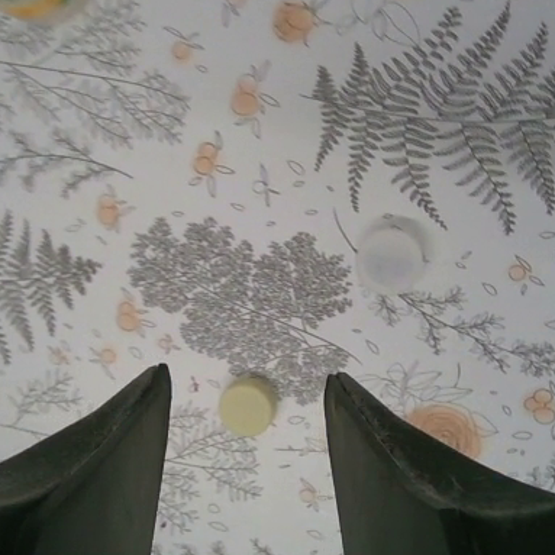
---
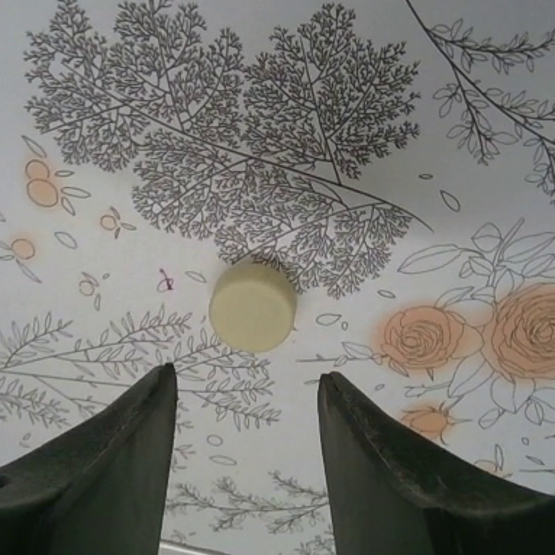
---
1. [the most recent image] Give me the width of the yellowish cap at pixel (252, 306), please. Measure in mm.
~28 mm
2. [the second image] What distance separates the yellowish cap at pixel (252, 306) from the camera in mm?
~193 mm
